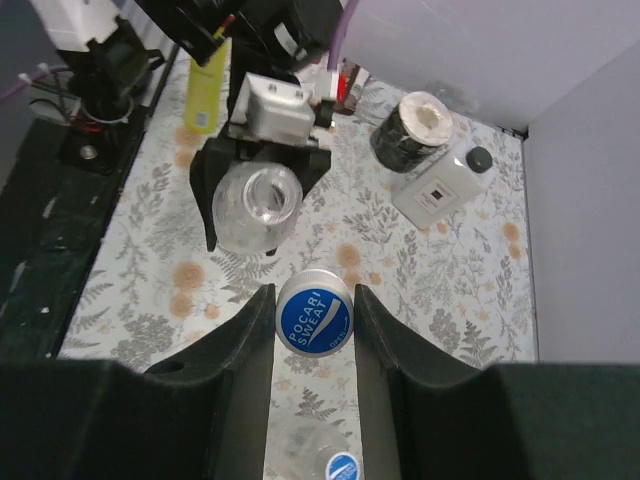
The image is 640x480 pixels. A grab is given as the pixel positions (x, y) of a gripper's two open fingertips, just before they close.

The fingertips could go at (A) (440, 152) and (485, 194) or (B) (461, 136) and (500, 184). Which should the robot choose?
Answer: A

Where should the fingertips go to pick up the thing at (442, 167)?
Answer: [[445, 146], [487, 192]]

